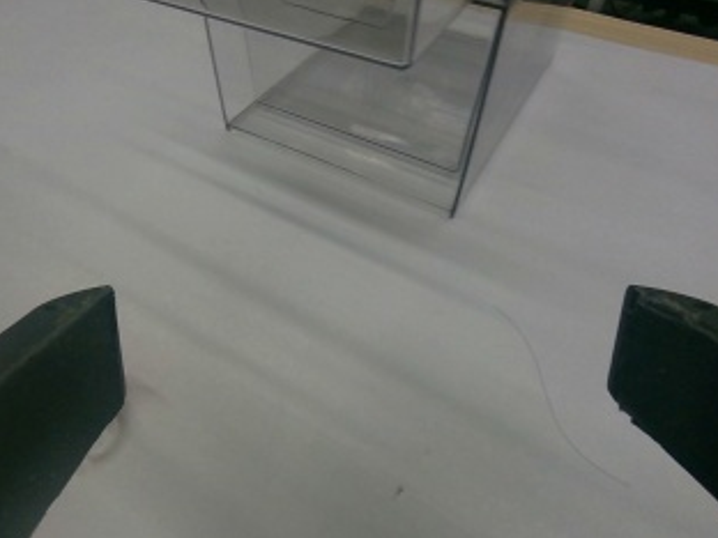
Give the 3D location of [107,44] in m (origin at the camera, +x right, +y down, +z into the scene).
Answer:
(-0.200, -0.179, 0.380)

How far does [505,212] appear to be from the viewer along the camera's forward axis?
0.277 meters

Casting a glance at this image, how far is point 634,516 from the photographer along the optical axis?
18.2 centimetres

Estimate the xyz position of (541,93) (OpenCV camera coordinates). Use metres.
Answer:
(0.124, -0.120, 0.353)

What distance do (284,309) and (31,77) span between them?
0.945ft

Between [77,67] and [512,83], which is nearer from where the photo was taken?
[512,83]

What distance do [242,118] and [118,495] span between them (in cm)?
23.0

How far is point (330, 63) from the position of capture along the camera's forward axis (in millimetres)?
283

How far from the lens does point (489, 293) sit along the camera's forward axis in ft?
0.795

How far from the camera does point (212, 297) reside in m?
0.232

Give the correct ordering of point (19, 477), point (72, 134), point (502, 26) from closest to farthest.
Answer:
point (19, 477)
point (502, 26)
point (72, 134)

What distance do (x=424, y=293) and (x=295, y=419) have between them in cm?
8.6

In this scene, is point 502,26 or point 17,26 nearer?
point 502,26

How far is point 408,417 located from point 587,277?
11.7 centimetres

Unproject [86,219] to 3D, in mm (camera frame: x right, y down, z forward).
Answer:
(-149, -27, 261)

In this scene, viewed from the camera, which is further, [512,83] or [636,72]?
[636,72]

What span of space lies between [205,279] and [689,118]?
12.48 inches

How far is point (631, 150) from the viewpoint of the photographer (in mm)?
315

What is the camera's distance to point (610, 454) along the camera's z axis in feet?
0.643

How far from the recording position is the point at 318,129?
0.314 metres

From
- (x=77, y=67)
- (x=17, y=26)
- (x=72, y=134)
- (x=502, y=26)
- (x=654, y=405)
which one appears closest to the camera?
(x=654, y=405)

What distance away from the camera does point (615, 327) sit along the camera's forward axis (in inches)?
9.18

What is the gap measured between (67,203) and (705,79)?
0.424 meters
